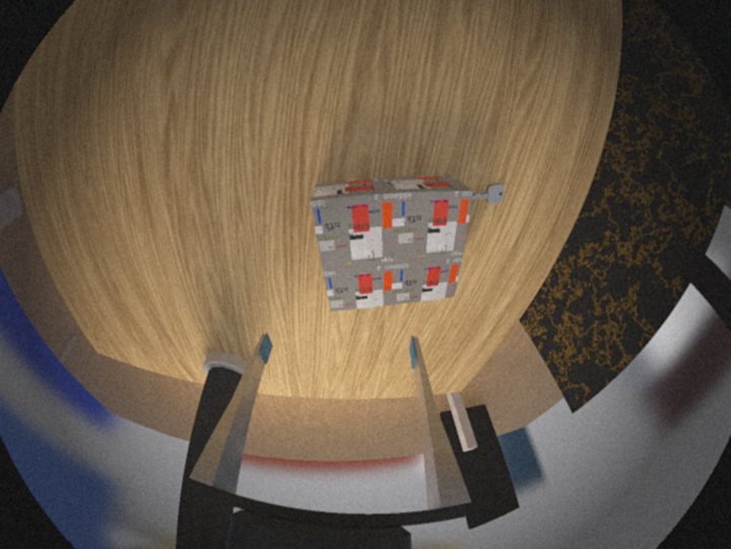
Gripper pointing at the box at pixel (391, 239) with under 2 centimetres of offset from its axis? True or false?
False.
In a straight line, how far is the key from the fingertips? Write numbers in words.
Twenty centimetres.
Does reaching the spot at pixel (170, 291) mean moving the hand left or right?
Left.
